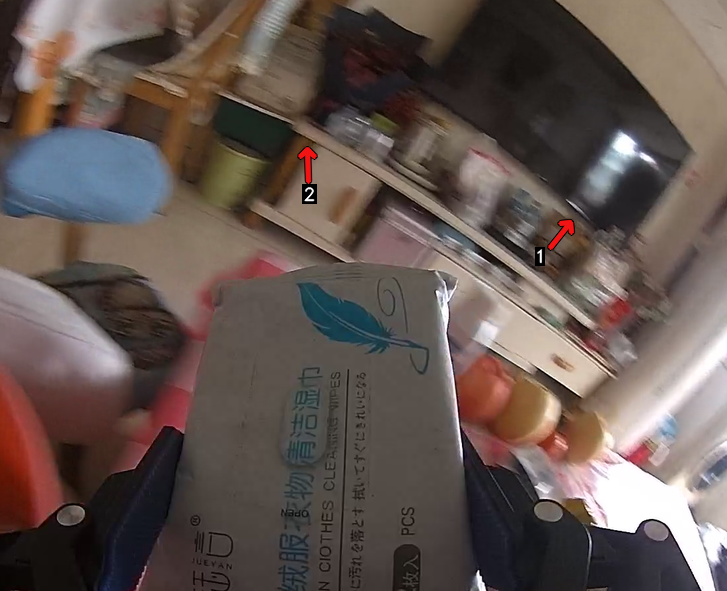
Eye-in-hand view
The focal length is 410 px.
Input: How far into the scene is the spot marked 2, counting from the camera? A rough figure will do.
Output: Depth: 1.3 m.
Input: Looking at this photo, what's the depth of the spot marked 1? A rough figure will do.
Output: Depth: 1.7 m.
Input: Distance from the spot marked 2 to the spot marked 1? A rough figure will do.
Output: I get 1.2 m.
